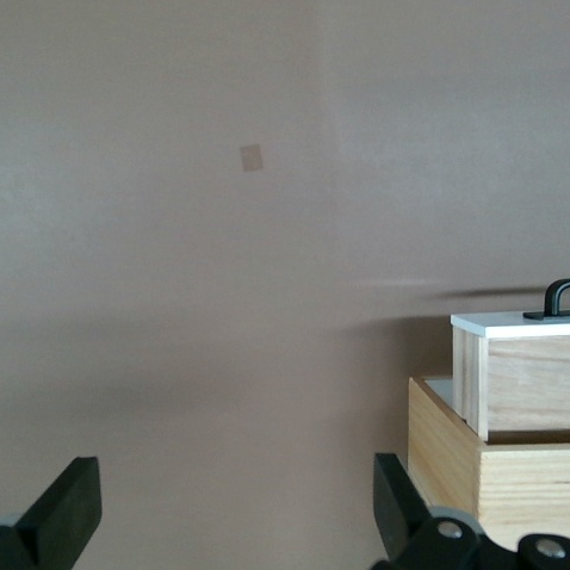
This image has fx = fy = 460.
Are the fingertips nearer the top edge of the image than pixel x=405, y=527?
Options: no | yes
yes
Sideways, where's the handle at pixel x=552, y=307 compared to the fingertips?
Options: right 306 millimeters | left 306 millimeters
right 306 millimeters
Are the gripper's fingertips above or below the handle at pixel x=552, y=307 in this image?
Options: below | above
below
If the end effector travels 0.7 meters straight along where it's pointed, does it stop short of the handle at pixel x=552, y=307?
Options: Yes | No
No
